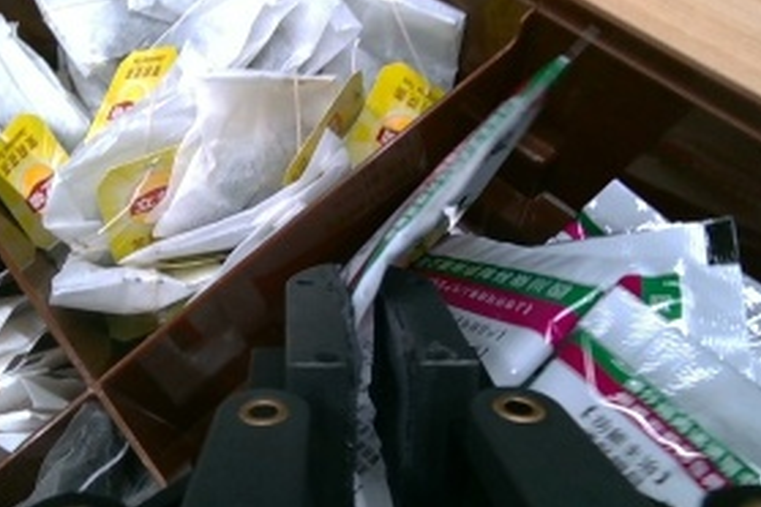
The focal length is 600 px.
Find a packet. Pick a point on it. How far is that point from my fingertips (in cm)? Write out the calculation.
Where the fingertips would meet: pixel (354, 307), depth ≈ 11.2 cm
Packet: pixel (680, 382), depth ≈ 9.4 cm
Ahead = object depth − fingertip depth = 9.4 − 11.2 = -1.8 cm
Right of the fingertips ≈ 5.1 cm
Down from the fingertips ≈ 1.1 cm
Straight-line distance = √(ahead² + right² + down²) = √((-1.8)² + 5.1² + 1.1²) = 5.5 cm
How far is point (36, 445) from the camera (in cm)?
11.1
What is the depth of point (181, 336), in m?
0.12
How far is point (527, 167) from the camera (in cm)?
16.1
